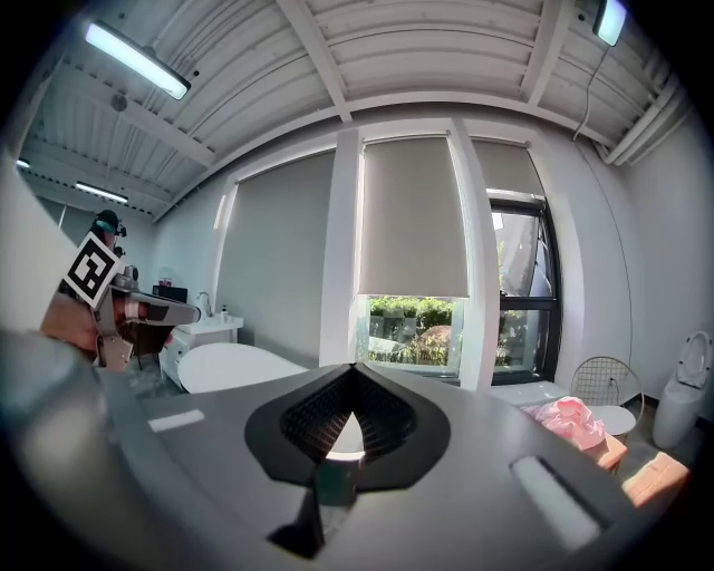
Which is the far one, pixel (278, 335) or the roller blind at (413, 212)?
The more distant is pixel (278, 335).
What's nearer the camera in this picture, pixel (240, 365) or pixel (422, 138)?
Pixel (240, 365), by the look of it.
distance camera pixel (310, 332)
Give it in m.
About 1.289 m.
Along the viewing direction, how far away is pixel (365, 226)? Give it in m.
Close to 1.255 m.
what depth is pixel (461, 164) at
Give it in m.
0.977 m.
